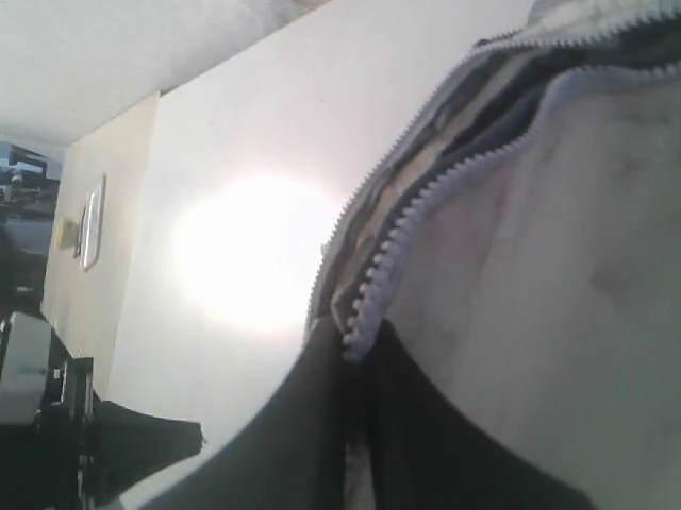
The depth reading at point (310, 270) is 51.5 centimeters.
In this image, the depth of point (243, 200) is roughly 67.1 centimeters.
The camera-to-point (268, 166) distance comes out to 62.8 centimeters.
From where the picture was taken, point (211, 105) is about 83.1 centimeters away.
